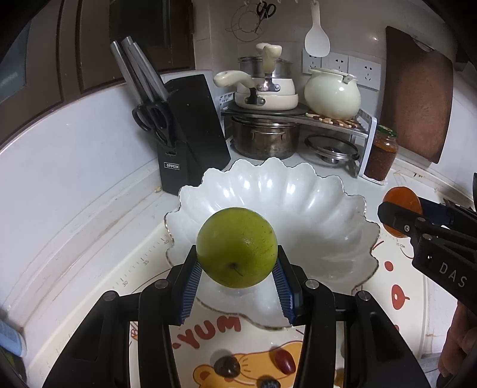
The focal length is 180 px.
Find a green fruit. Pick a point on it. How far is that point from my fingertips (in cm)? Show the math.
Where the fingertips would meet: pixel (235, 250), depth ≈ 13.1 cm
Green fruit: pixel (235, 245), depth ≈ 8.9 cm
Ahead = object depth - fingertip depth = 8.9 - 13.1 = -4.2 cm
Right of the fingertips ≈ 0.0 cm
Down from the fingertips ≈ -1.4 cm
Total distance = sqrt(ahead^2 + right^2 + down^2) = sqrt((-4.2)^2 + 0.0^2 + (-1.4)^2) = 4.4 cm
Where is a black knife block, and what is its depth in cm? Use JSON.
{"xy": [201, 146], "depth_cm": 33.6}
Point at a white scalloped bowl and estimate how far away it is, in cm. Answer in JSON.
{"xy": [322, 228], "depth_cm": 27.5}
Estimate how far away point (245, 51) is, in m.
0.450
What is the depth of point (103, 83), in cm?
24.7
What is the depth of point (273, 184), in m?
0.333
